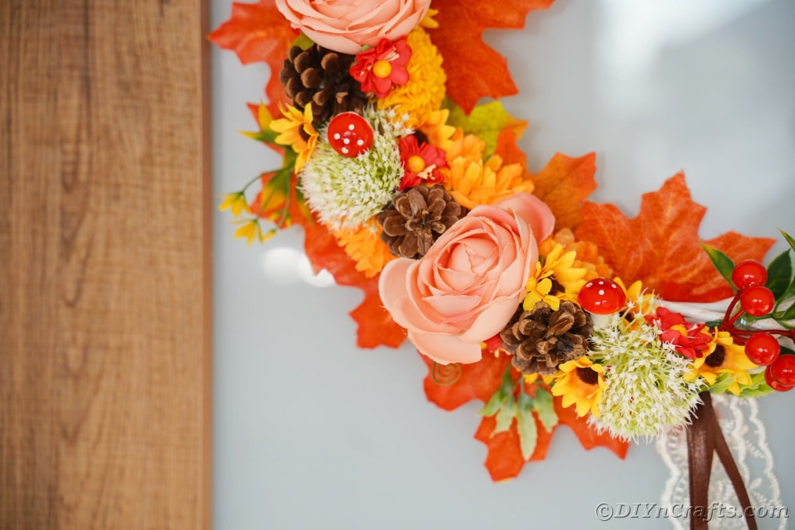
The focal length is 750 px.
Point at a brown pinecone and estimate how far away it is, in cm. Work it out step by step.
Pixel: (547, 337)
Edge pixels: (505, 349), (591, 323)
Span in the image = √((591 - 505)² + (349 - 323)²) = 90 px
Real span ≈ 3.5 cm
Depth = focal length · real span / span in the image = 750 · 3.5 / 90 = 29.2 cm
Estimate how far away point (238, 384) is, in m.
0.38
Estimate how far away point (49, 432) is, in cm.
38.6
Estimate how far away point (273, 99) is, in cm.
35.2
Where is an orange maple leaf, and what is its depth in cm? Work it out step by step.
Pixel: (509, 438)
Edge pixels: (420, 356), (621, 458)
Span in the image = √((621 - 420)² + (458 - 356)²) = 225 px
Real span ≈ 10.4 cm
Depth = focal length · real span / span in the image = 750 · 10.4 / 225 = 34.7 cm
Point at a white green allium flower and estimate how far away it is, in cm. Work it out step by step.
Pixel: (640, 381)
Edge pixels: (615, 316), (660, 434)
Span in the image = √((660 - 615)² + (434 - 316)²) = 126 px
Real span ≈ 4.9 cm
Depth = focal length · real span / span in the image = 750 · 4.9 / 126 = 29.2 cm
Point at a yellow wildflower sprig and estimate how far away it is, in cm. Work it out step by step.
Pixel: (264, 202)
Edge pixels: (236, 237), (295, 155)
Span in the image = √((295 - 236)² + (237 - 155)²) = 101 px
Real span ≈ 4.8 cm
Depth = focal length · real span / span in the image = 750 · 4.8 / 101 = 35.6 cm
